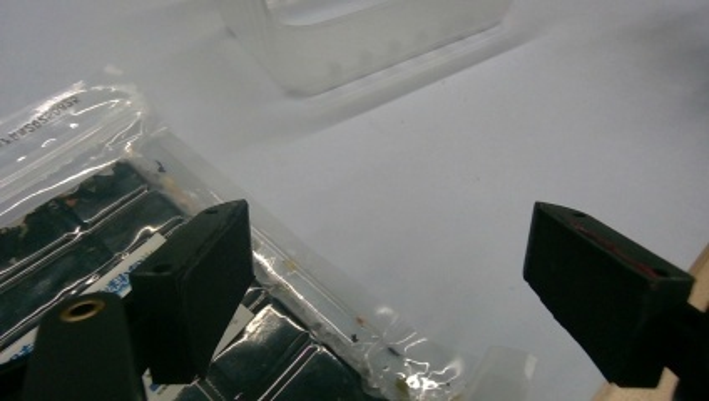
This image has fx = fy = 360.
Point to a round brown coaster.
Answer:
I'd need a view that shows the round brown coaster, and this one doesn't.
